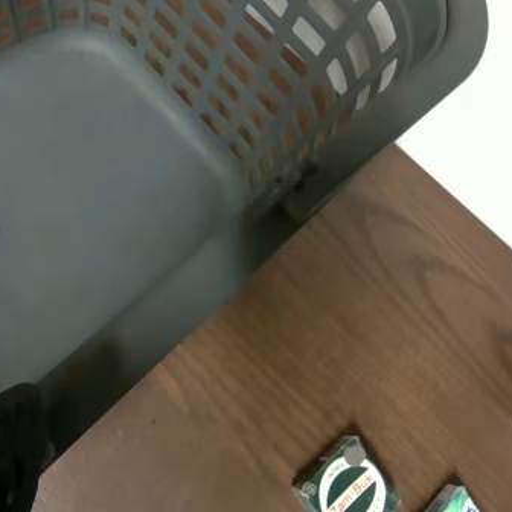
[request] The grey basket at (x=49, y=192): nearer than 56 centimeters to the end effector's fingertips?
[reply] Yes.
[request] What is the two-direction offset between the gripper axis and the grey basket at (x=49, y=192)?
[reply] 17.3 centimeters left, then 5.9 centimeters down.
